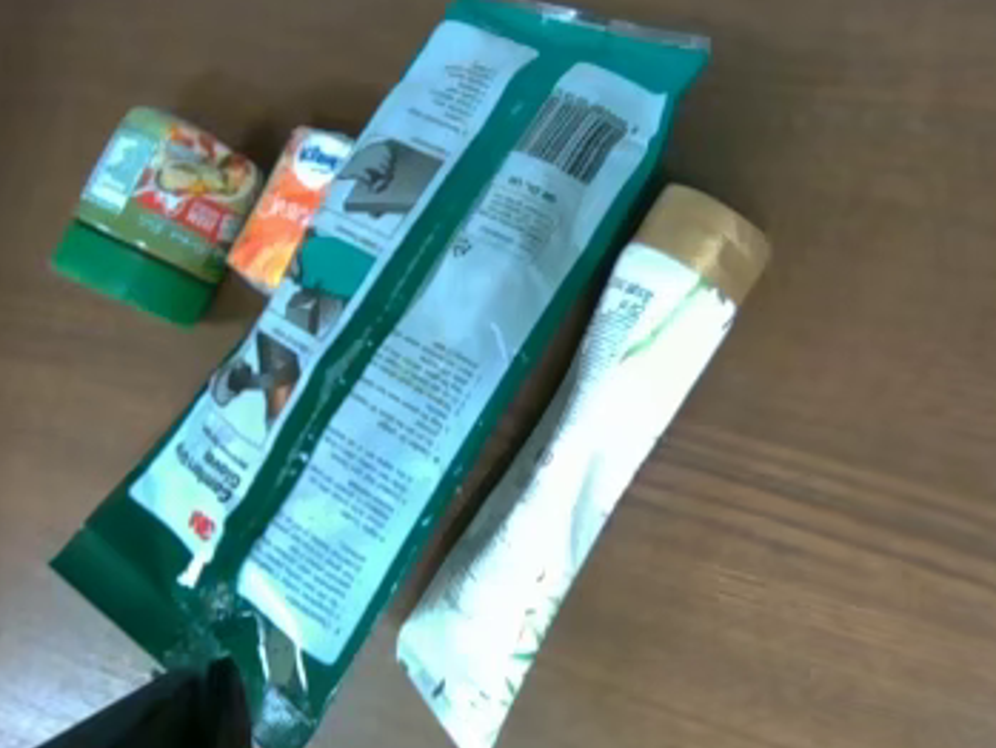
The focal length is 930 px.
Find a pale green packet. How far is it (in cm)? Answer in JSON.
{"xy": [244, 552], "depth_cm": 33.9}
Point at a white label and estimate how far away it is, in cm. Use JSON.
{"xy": [321, 561], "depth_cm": 32.7}
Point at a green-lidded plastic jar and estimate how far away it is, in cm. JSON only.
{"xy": [166, 192], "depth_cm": 39.9}
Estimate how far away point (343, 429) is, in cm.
33.9
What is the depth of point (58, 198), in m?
0.51
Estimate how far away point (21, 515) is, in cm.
46.0
